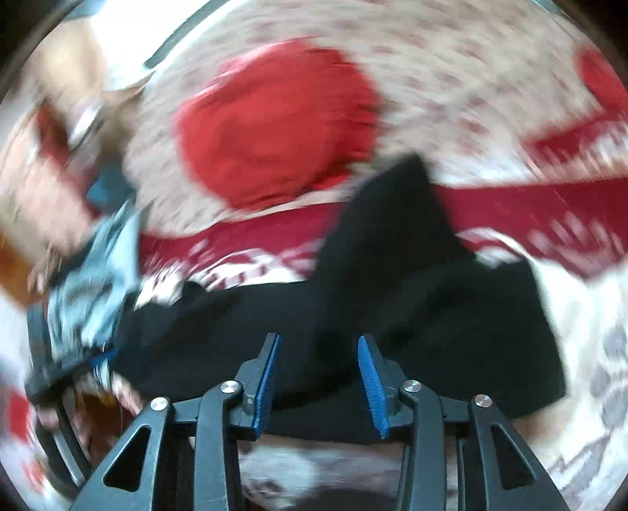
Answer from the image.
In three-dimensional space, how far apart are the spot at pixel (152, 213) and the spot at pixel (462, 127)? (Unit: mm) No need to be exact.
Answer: 838
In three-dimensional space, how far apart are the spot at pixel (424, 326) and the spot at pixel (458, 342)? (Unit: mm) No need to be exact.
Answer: 26
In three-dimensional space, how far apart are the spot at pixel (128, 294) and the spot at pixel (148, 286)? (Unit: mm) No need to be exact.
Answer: 87
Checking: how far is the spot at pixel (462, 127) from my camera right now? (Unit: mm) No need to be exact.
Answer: 295
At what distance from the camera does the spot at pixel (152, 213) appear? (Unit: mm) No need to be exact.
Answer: 622
